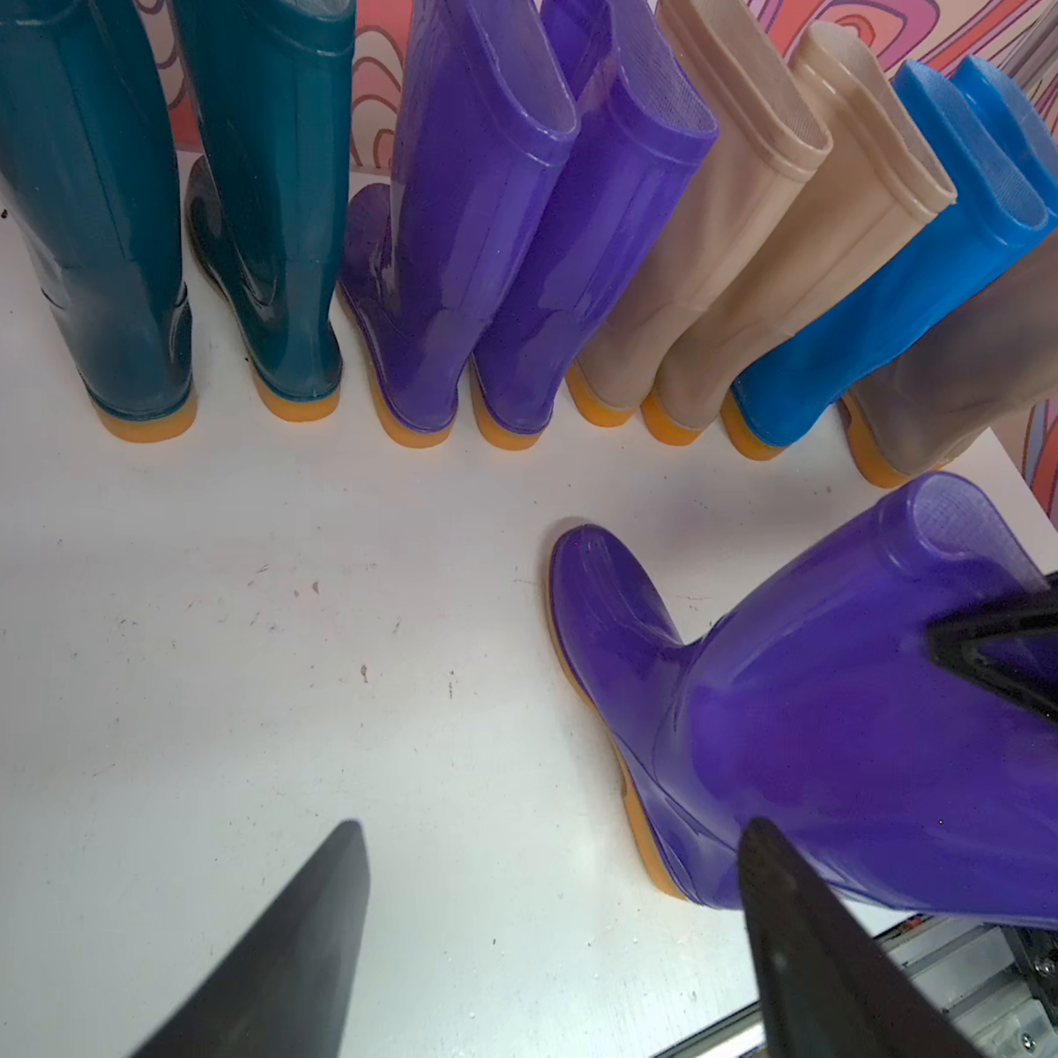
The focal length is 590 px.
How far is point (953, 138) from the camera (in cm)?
37.7
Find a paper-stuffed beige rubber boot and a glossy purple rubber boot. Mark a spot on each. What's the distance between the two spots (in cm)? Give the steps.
Paper-stuffed beige rubber boot: pixel (763, 160), depth: about 32.1 cm
Glossy purple rubber boot: pixel (946, 806), depth: about 22.4 cm
Difference in the image plane: about 28.7 cm
Depth difference = 32.1 - 22.4 = 9.7 cm
Straight-line distance = sqrt(difference in the image plane^2 + depth difference^2) = sqrt(28.7^2 + 9.7^2) = 30.3 cm
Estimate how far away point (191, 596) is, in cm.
36.6
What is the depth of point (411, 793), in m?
0.356
